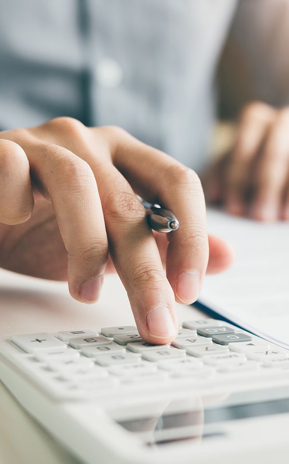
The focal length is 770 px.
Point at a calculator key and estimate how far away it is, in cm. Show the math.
Location: (38, 342)
Edge pixels: (12, 340), (66, 345)
Span in the image = √((66 - 12)² + (345 - 340)²) = 54 px
Physical span ≈ 1.9 cm
Depth = focal length × physical span / span in the image = 770 × 1.9 / 54 = 27.1 cm
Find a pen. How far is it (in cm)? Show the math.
Location: (160, 218)
Edge pixels: (140, 200), (176, 230)
Span in the image = √((176 - 140)² + (230 - 200)²) = 47 px
Physical span ≈ 1.8 cm
Depth = focal length × physical span / span in the image = 770 × 1.8 / 47 = 29.5 cm
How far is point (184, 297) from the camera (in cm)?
30.0
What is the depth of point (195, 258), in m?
0.31
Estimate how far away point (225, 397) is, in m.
0.23
